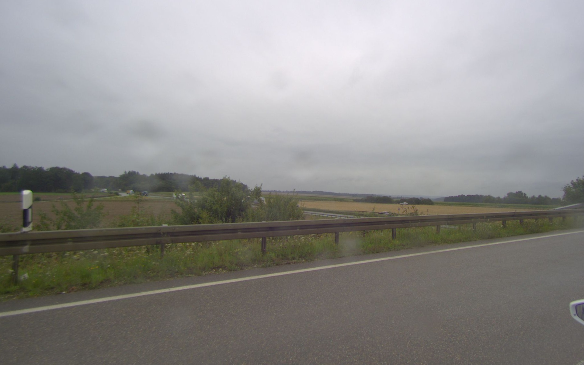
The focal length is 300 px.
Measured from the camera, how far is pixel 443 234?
366 inches

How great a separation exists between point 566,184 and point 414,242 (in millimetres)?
31812

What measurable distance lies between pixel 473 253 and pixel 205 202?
8.31 meters

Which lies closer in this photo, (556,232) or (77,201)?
(556,232)

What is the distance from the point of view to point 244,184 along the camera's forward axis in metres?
12.6

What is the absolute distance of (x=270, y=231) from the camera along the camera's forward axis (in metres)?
6.02

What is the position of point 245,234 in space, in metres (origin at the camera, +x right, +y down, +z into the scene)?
(-0.94, 0.92, 5.81)

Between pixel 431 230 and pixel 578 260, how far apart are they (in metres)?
3.37

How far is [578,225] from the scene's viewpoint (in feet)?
40.1

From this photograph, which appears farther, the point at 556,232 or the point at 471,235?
the point at 556,232

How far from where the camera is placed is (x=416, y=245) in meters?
7.52

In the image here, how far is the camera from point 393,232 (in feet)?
27.7

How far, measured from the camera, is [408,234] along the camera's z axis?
8.19 metres

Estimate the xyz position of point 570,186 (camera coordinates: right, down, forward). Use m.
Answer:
(25.95, 0.18, 28.18)

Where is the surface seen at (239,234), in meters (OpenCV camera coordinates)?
(-1.05, 0.90, 5.71)

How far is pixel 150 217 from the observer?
904cm

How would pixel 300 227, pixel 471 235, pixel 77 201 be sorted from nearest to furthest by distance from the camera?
pixel 300 227
pixel 471 235
pixel 77 201

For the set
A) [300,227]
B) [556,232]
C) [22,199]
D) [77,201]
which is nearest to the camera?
[22,199]

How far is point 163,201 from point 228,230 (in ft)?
16.8

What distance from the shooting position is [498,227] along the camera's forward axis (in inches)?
411

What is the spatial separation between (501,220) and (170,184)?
1273 centimetres

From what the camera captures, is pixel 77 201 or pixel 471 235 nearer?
pixel 471 235

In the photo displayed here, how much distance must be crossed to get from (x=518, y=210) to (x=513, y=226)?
3.81ft
